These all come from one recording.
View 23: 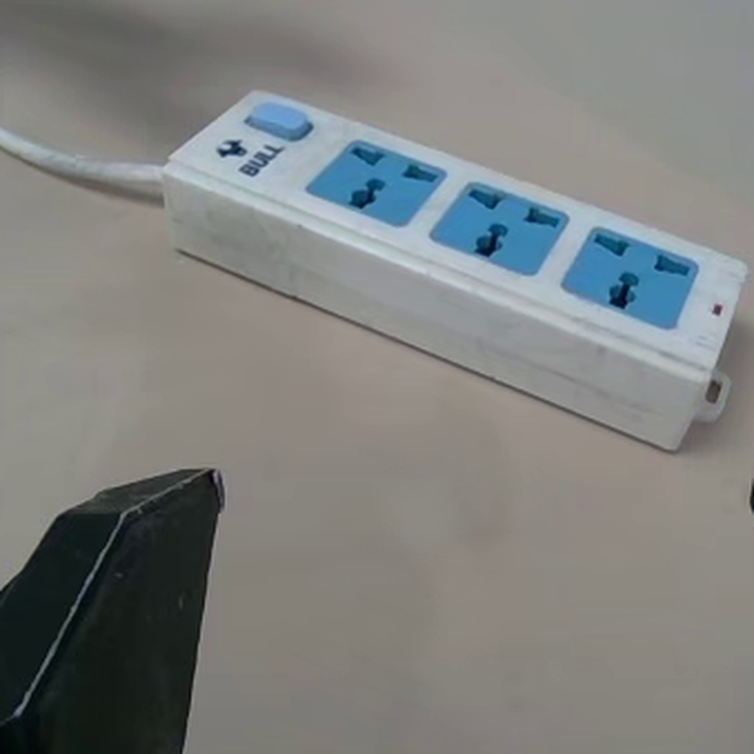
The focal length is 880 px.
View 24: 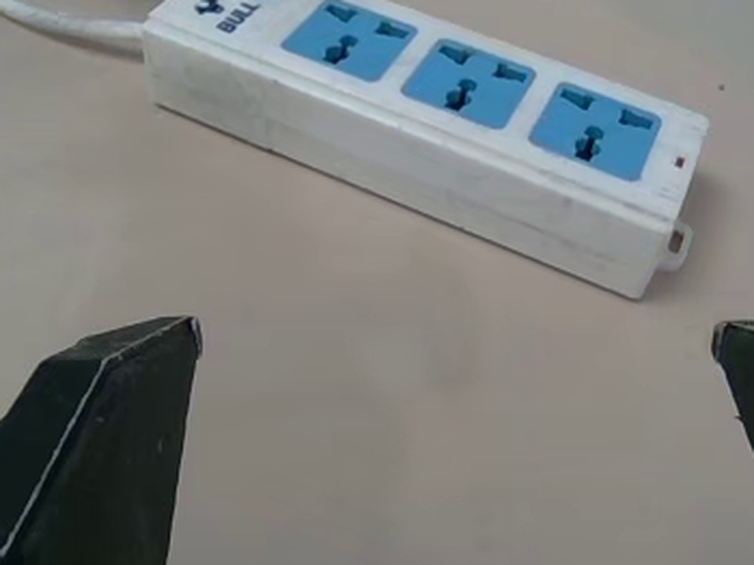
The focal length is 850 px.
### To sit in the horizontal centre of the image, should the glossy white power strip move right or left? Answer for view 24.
right

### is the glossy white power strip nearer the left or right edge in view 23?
left

